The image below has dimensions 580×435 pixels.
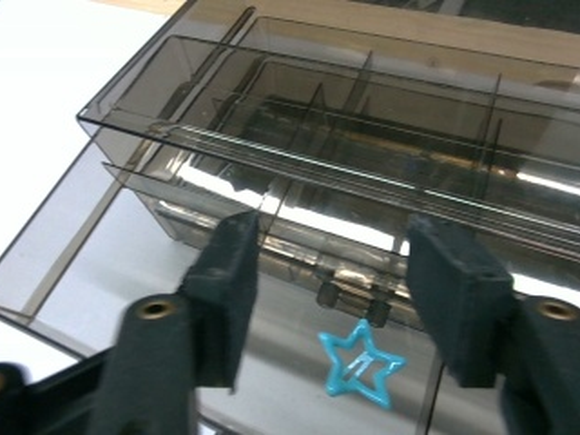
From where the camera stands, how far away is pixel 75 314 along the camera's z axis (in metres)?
0.226

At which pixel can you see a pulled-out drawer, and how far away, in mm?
(131, 261), 240 mm

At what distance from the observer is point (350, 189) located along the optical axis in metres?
0.121

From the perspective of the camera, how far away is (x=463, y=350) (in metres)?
0.074

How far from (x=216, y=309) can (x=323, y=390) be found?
0.462 ft

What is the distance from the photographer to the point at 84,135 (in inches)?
11.96

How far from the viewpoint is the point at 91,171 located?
0.162m

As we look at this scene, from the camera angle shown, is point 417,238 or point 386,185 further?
point 386,185

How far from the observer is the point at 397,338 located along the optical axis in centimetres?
19.8

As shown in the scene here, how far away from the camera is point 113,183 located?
175mm

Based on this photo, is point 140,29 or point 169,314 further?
point 140,29

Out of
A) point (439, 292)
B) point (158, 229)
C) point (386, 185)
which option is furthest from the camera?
point (158, 229)

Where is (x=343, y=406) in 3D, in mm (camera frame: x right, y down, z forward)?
(25, 89, 185)

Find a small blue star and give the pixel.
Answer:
(359, 361)

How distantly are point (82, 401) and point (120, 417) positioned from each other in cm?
2.1

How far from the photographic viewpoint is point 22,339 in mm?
223

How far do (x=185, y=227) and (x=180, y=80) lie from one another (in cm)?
7.6

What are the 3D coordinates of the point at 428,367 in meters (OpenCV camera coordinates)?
(0.067, 0.073, 0.189)
